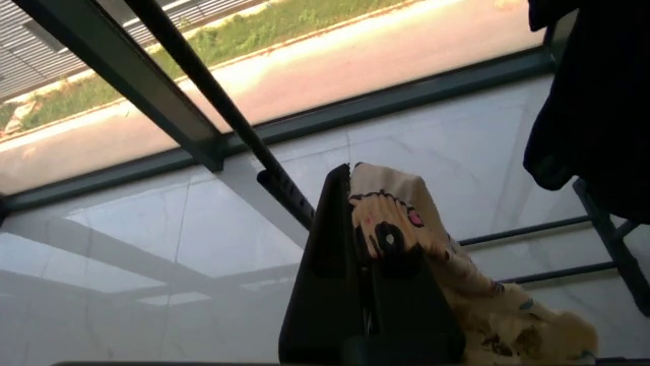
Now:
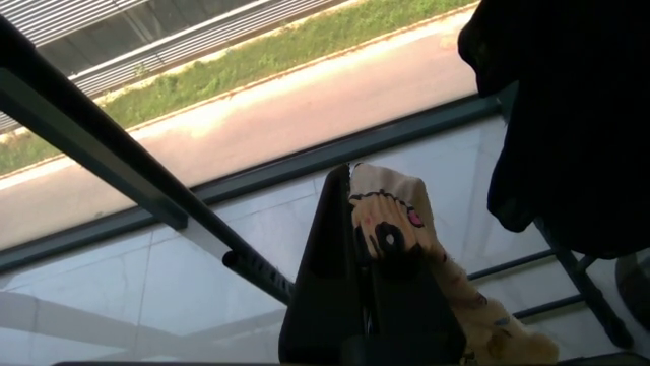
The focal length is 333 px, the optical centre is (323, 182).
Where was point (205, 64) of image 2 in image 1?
[245, 18]
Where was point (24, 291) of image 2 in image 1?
[80, 219]
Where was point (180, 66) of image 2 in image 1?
[220, 19]
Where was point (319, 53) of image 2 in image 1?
[362, 10]
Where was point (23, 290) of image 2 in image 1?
[79, 218]
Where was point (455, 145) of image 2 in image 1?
[498, 104]
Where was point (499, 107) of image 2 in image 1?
[552, 64]
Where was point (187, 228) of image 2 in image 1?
[222, 171]
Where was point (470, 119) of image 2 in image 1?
[518, 76]
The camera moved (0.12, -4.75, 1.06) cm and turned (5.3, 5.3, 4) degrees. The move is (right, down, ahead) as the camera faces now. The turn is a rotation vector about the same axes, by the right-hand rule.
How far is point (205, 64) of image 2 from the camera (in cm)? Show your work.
In image 1: (245, 18)
Lens distortion: small
Corrected for the turn = (245, 18) rotated by (-5.3, -5.3, -4) degrees = (205, 58)
Disparity in y = 58 - 64 = -6 px, too small to triangulate
Estimated depth ~ 201.6 cm
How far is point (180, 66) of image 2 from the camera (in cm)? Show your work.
In image 1: (220, 19)
Lens distortion: small
Corrected for the turn = (220, 19) rotated by (-5.3, -5.3, -4) degrees = (180, 59)
Disparity in y = 59 - 66 = -7 px, too small to triangulate
Estimated depth ~ 201.5 cm
